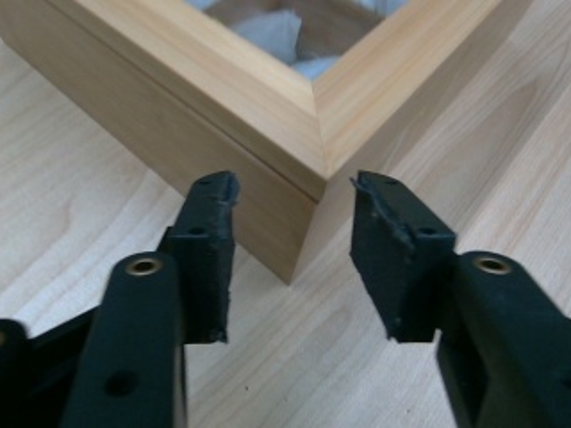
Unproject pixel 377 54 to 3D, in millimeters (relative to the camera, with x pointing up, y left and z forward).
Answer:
(51, -29, 126)

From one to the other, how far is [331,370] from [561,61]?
0.25 metres

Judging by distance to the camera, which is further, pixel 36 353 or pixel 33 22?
pixel 33 22

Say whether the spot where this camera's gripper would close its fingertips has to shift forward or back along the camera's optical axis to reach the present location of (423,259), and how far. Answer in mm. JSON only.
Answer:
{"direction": "back", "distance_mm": 33}

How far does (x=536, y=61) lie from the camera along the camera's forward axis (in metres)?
0.26

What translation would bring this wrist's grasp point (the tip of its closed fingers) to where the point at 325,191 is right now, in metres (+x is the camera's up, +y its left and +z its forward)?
(0.008, -0.006, -0.004)

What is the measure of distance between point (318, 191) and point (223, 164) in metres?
0.04

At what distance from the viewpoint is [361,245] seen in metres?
0.10

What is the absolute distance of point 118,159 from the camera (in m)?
0.20

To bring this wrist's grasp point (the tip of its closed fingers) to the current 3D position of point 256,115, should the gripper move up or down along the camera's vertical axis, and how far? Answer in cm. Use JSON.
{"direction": "up", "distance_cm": 3.0}

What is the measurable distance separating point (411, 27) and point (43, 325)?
0.18 m

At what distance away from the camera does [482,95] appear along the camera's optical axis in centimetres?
23.8

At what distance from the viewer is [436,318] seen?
0.08m

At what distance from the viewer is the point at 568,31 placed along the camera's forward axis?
0.27 metres

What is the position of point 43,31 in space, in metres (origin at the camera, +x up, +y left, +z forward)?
(0.080, 0.106, 0.164)

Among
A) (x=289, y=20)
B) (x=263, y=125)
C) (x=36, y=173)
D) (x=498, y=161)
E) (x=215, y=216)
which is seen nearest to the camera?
(x=215, y=216)

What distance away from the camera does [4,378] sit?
5.1 centimetres

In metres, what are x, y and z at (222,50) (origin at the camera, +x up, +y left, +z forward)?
(0.051, 0.020, 0.120)

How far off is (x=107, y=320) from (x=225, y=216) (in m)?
0.04

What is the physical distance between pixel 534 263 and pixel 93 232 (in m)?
0.21

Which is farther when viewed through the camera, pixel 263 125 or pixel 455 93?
pixel 455 93

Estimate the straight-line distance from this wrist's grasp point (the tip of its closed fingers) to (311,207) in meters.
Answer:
0.006

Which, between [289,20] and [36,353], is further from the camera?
[289,20]

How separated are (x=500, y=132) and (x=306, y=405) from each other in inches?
7.18

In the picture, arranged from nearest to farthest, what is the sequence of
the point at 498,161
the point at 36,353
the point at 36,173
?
the point at 36,353 → the point at 36,173 → the point at 498,161

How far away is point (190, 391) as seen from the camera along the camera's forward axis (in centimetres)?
14.9

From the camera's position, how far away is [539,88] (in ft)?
0.80
